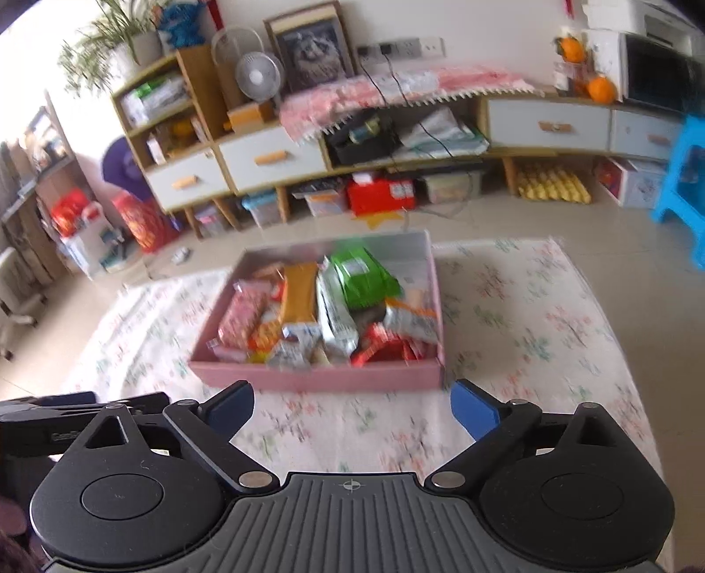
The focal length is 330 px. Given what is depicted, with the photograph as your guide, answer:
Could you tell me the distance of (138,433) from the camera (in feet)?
0.215

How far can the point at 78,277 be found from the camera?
1.584m

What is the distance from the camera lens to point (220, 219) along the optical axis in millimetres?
1268

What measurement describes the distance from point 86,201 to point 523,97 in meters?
2.039

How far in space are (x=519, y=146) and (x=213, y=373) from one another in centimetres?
105.3

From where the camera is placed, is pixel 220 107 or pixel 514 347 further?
pixel 220 107

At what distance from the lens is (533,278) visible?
345 mm

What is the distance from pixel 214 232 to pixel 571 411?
141.0 cm

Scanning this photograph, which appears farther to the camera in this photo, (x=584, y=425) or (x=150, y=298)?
(x=150, y=298)

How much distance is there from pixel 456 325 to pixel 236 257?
1.015m

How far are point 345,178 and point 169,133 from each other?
2.537 ft

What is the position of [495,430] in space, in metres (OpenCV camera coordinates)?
(0.036, 0.032, 0.073)

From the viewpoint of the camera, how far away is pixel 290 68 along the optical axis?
0.980 meters

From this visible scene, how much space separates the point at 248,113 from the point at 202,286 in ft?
2.480

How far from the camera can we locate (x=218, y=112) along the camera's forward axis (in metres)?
0.979

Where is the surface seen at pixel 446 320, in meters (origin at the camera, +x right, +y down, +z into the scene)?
(0.097, 0.016, 0.334)

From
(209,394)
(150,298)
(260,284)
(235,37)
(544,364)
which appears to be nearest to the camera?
(544,364)

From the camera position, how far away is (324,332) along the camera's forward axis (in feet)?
0.979

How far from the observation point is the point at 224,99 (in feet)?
3.264

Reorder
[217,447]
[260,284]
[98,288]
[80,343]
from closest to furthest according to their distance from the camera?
[217,447]
[260,284]
[80,343]
[98,288]

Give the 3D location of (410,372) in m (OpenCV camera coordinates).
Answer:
(0.046, 0.055, 0.260)

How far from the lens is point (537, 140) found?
84.2 centimetres

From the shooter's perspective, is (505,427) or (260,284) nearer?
(505,427)
